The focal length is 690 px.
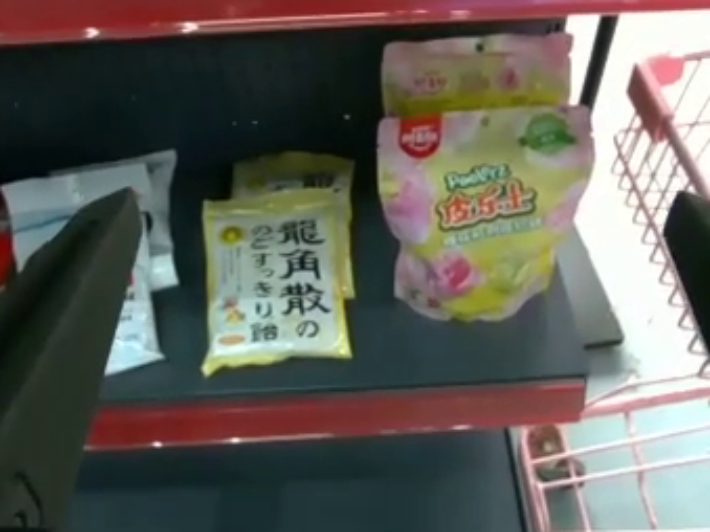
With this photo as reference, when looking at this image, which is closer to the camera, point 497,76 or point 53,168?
point 497,76

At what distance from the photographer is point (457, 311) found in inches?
25.34

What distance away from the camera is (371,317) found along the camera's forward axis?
0.659m

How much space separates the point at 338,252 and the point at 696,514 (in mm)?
808

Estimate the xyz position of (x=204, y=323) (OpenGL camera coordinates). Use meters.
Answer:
(-0.145, -0.054, -0.645)

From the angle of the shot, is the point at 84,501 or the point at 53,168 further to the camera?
the point at 84,501

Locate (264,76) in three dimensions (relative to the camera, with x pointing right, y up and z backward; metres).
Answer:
(-0.097, 0.198, -0.702)

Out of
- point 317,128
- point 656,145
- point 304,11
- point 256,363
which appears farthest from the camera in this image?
point 317,128

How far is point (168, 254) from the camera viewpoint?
66.4 cm

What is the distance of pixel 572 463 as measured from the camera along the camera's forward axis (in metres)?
1.103

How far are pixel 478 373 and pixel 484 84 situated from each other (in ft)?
0.847

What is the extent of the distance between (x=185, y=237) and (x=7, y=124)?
234mm

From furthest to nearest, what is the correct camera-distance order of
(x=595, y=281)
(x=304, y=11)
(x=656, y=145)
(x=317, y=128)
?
(x=595, y=281), (x=317, y=128), (x=656, y=145), (x=304, y=11)

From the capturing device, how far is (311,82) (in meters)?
0.710

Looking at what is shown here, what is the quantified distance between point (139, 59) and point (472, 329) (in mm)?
429

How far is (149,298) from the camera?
26.03 inches

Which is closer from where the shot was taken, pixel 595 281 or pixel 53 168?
pixel 53 168

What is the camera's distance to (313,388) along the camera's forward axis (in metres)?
0.608

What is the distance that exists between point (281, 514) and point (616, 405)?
0.541 meters

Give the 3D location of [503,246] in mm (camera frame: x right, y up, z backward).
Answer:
(126, 17, -593)

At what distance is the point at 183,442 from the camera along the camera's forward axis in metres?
0.612

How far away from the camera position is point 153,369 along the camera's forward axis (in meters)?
0.614

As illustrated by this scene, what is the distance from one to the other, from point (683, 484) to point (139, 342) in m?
0.932
